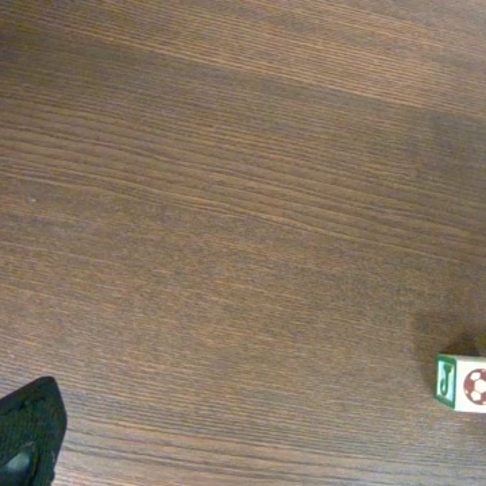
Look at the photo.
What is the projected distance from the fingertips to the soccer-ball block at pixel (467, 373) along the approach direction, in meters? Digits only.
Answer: 0.129
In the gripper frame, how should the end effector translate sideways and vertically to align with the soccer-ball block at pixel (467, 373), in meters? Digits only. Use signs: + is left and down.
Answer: -0.111, 0.111
